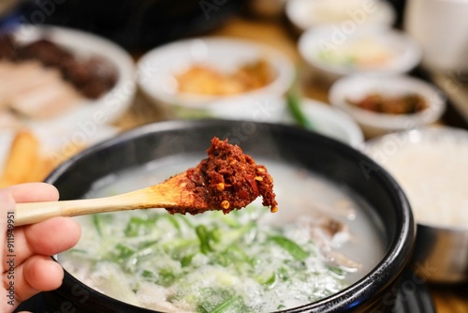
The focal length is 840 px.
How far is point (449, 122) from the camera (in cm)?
70.3
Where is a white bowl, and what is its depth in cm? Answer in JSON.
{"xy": [212, 58], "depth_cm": 80.2}
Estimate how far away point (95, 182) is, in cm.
47.4
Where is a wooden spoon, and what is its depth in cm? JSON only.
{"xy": [176, 191], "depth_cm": 37.5}
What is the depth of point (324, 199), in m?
0.49
